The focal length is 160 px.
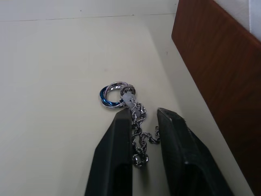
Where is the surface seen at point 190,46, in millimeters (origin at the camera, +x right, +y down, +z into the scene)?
(47, -40, 124)

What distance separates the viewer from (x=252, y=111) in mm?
73

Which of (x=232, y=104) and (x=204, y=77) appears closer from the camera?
(x=232, y=104)

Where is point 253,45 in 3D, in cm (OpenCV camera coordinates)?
(5.4, -2.3, 6.9)

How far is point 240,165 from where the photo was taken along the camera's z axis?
8.4 centimetres

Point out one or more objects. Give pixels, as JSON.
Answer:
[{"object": "chain", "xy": [137, 122]}]

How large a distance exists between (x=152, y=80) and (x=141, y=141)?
0.05 meters

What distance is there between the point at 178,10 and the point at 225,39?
71 mm

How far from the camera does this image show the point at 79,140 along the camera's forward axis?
3.63 inches

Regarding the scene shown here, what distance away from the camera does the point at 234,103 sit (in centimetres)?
8.3

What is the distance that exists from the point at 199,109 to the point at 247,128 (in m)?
0.03

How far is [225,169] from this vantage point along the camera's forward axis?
8.3cm

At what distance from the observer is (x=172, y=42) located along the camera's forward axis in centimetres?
15.3

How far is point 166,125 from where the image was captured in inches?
3.10

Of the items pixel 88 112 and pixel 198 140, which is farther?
pixel 88 112

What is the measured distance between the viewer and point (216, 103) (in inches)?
3.90

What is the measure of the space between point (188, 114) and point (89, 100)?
6.6 centimetres
